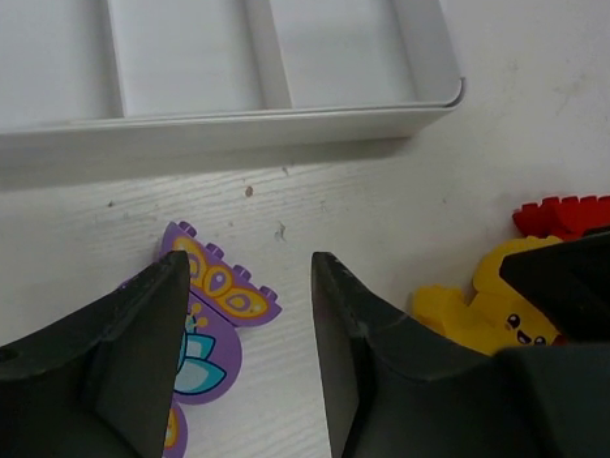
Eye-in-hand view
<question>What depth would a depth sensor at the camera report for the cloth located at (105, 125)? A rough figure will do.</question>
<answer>Cloth not visible.</answer>
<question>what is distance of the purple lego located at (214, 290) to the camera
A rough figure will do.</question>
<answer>0.22 m.</answer>
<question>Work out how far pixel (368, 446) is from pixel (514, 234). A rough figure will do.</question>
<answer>0.28 m.</answer>
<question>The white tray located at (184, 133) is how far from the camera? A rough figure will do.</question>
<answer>0.23 m.</answer>
